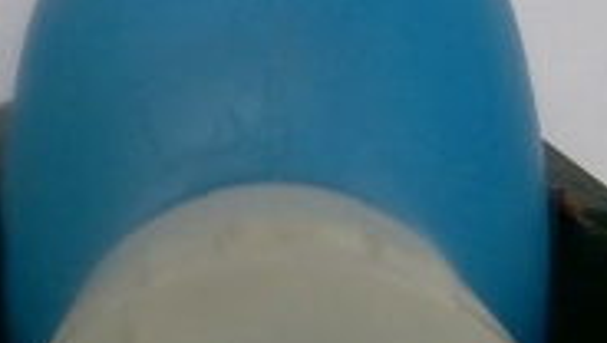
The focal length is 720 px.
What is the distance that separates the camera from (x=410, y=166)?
72 millimetres

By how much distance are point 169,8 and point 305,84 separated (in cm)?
1.5

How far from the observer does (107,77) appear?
2.69 inches

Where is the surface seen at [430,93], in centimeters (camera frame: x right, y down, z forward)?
(1.2, -0.8, 7.5)

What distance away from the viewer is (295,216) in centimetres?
6.3

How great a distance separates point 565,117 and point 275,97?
1.004 ft

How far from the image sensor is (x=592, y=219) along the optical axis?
0.085m

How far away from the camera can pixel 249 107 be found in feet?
0.223

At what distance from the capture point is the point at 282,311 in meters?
0.054

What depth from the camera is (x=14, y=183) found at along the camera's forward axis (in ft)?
0.242

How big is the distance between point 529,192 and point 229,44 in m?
0.036

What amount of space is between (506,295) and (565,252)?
1.1cm

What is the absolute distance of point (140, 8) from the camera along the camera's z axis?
69mm

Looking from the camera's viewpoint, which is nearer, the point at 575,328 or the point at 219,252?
the point at 219,252

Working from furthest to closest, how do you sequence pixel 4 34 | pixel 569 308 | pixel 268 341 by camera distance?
pixel 4 34
pixel 569 308
pixel 268 341

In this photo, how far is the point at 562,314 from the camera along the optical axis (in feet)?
0.279

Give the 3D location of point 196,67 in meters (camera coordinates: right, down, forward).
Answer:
(-0.010, -0.010, 0.068)

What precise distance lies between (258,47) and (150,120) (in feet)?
0.042

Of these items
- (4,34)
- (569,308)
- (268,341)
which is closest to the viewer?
(268,341)

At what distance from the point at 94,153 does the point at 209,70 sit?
14 millimetres

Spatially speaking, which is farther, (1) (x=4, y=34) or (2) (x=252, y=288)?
(1) (x=4, y=34)

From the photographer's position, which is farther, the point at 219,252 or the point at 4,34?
the point at 4,34

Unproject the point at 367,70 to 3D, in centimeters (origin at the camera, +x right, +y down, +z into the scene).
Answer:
(0.6, -1.0, 7.2)
